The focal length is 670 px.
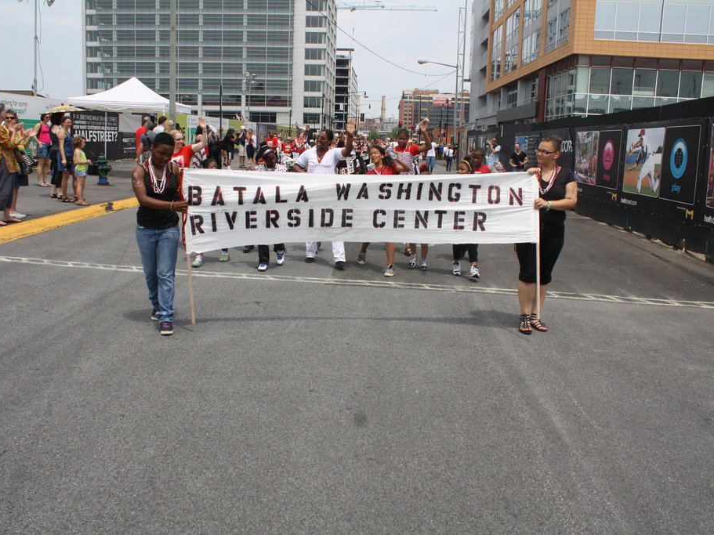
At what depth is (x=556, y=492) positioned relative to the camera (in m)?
3.53

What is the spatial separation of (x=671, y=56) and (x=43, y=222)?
3759cm

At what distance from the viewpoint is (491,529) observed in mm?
3162

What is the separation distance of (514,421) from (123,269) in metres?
6.22

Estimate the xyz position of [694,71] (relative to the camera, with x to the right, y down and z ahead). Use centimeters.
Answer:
(1972, -1147, 3948)

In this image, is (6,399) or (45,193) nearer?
(6,399)

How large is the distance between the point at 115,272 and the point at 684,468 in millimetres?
7069

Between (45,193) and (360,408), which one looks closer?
(360,408)

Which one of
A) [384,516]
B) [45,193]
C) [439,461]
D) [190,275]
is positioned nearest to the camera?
[384,516]

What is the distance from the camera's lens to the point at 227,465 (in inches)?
144

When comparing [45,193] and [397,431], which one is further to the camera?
[45,193]

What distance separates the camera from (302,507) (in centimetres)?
329

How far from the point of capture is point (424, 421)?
14.3 ft

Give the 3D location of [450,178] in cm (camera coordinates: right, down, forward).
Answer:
(100, -96, 716)

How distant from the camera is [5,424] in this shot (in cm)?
406

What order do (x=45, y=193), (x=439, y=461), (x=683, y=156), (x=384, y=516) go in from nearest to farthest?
(x=384, y=516) → (x=439, y=461) → (x=683, y=156) → (x=45, y=193)

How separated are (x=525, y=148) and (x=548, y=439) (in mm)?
24115

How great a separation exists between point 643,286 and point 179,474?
25.9 ft

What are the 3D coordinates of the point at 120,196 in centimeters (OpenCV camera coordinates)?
(-604, -182, 1691)

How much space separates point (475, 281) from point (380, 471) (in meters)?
6.00

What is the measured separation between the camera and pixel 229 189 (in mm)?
6729

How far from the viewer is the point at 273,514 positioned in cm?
321

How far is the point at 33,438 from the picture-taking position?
3.90 m
